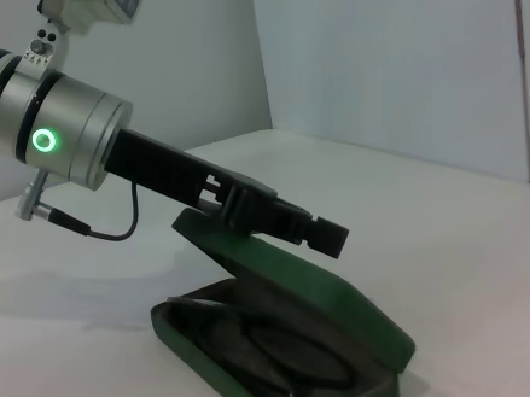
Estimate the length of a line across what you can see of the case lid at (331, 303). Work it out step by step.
Actual size ~ 15.8 cm
Opposite edges: (182, 214), (413, 352)
Size in pixels = sqrt((413 - 182)**2 + (352 - 214)**2) = 269 px
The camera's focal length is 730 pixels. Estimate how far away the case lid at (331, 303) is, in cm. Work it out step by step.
Depth = focal length * actual size / size in pixels = 730 * 15.8 / 269 = 42.9 cm
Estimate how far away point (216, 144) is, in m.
0.933
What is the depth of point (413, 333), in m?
0.435
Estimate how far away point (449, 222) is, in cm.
58.8
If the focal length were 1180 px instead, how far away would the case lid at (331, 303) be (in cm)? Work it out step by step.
Depth = focal length * actual size / size in pixels = 1180 * 15.8 / 269 = 69.3 cm
